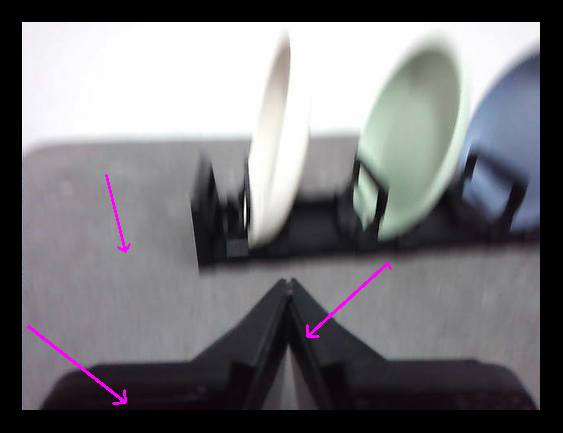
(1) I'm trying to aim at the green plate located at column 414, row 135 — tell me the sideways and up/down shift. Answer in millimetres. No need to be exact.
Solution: 142 mm right and 13 mm up
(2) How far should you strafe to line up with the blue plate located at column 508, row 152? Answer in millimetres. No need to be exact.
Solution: 277 mm right
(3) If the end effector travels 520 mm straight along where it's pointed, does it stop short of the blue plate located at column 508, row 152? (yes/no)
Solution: no
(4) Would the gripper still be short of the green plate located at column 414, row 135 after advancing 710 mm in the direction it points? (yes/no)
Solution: no
